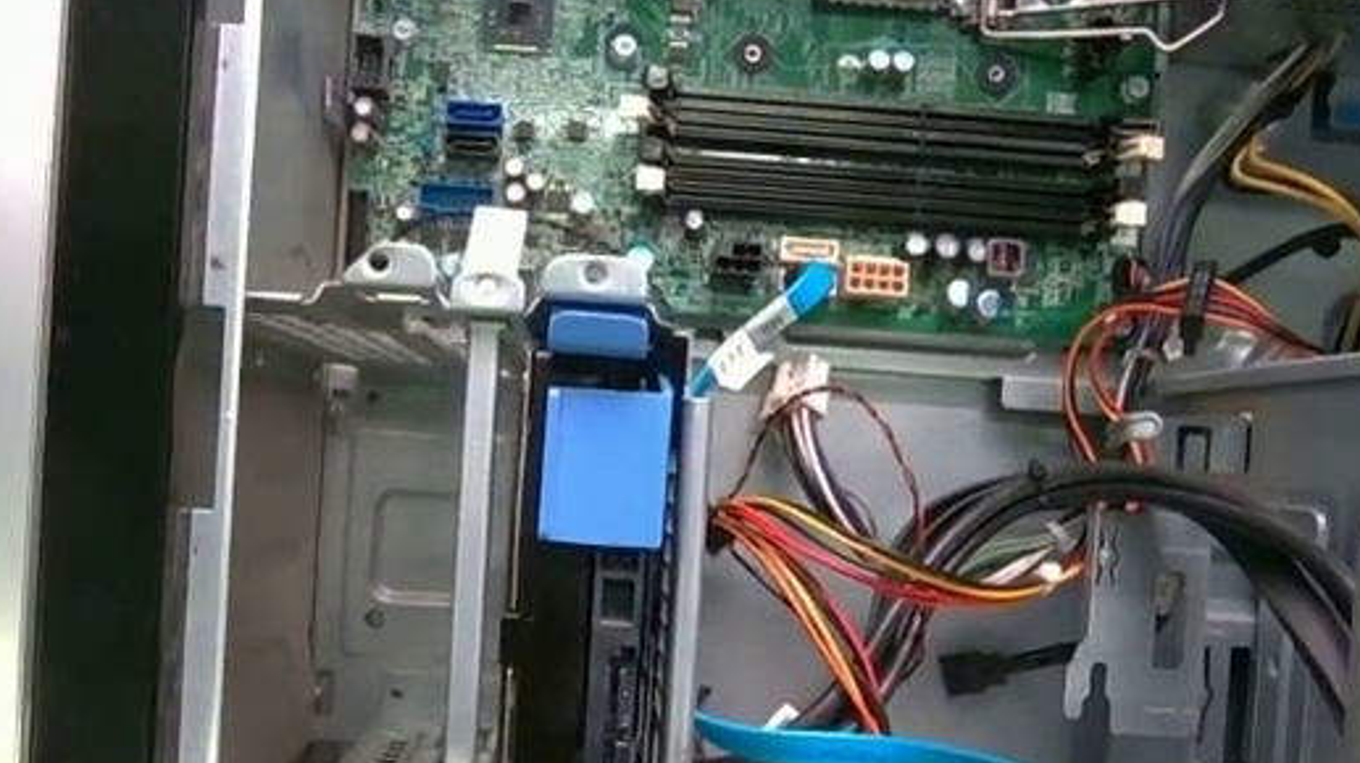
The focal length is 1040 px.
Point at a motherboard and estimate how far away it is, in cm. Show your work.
Pixel: (685, 43)
Edges: (348, 81), (1153, 81)
Apparent size = 1153 − 348 = 805 px
Real size ≈ 24.7 cm
Distance from the camera = focal length × real size / apparent size = 1040 × 24.7 / 805 = 31.9 cm
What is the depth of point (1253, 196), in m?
0.33
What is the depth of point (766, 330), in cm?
27.1
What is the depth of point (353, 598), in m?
0.33
